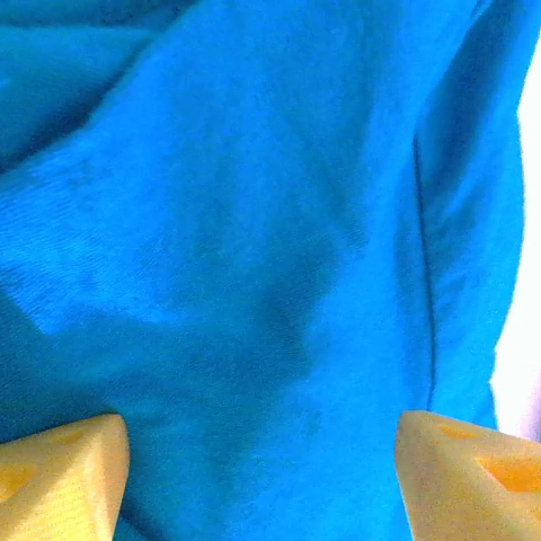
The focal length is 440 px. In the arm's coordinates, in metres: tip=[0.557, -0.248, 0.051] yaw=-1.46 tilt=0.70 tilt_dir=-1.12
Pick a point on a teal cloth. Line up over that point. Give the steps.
Teal cloth: at (229, 225)
Where the gripper would land: (228, 412)
Error right in the picture ~ 0.002 m
Error up in the picture ~ 0.043 m
Picture right, in the arm's axes = (cos(yaw), sin(yaw)) = (cos(-1.46), sin(-1.46)) = (0.111, -0.994)
Picture up, in the arm's axes = (-sin(yaw), cos(yaw)) = (0.994, 0.111)
Move = error right * picture right + error up * picture up = 0.002 * (0.111, -0.994) + 0.043 * (0.994, 0.111) = (0.043, 0.003) m
New position = tip + move = (0.557, -0.248) + (0.043, 0.003) = (0.600, -0.245) m
Length of the move = sqrt(0.043**2 + 0.003**2) = 0.043 m
Lined up before moving (within 0.02 m)? 0.043 >= 0.02, so no
